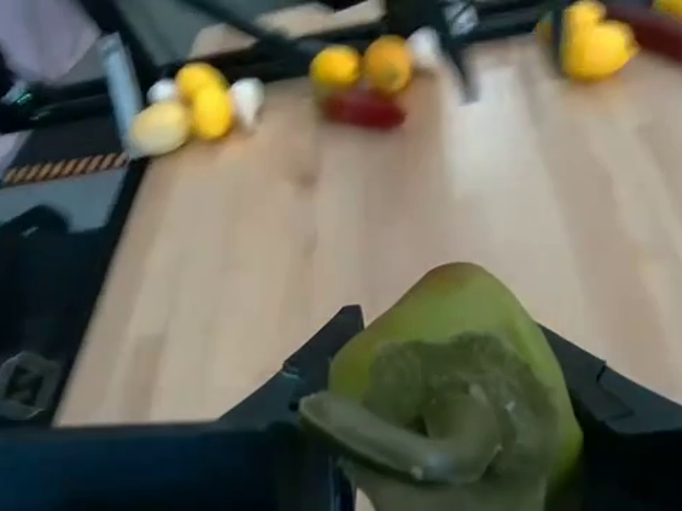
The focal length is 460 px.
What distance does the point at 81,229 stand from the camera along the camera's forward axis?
0.566 metres

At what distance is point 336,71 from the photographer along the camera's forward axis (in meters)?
0.560

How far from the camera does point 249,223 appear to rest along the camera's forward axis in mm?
510

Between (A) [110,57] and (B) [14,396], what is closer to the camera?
(B) [14,396]

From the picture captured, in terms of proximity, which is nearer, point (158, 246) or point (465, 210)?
point (465, 210)

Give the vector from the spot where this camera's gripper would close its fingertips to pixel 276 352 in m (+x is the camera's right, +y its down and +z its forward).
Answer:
(-0.075, 0.067, 0.304)

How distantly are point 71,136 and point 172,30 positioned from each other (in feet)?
0.720

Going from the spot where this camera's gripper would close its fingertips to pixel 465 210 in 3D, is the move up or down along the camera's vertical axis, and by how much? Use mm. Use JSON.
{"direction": "up", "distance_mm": 62}

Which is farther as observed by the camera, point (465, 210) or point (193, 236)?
point (193, 236)

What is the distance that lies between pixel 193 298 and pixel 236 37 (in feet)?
1.540

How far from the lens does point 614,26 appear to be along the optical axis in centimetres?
50.5

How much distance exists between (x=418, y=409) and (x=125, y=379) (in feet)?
1.430

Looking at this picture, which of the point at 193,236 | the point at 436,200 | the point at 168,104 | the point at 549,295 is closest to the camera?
the point at 549,295

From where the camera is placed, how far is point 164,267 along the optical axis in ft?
1.658

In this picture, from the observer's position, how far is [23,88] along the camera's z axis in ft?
2.385

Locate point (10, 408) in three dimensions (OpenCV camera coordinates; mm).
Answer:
(-297, 138, 441)

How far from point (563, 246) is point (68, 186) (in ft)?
1.961

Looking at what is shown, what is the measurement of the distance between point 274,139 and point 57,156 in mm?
326

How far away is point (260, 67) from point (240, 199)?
0.230 m

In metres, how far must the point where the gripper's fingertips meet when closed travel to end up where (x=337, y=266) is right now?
0.340

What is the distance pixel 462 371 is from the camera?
0.219 ft

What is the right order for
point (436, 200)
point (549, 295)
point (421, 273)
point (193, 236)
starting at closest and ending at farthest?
point (549, 295), point (421, 273), point (436, 200), point (193, 236)

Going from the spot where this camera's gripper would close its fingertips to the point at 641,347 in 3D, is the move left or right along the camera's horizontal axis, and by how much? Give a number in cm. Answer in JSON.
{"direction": "right", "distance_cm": 20.8}

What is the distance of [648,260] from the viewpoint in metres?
0.365

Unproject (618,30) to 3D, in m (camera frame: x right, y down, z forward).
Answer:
(0.296, -0.240, 0.465)

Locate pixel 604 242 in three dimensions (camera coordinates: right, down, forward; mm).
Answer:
(230, -12, 385)

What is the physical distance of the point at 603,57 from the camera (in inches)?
18.44
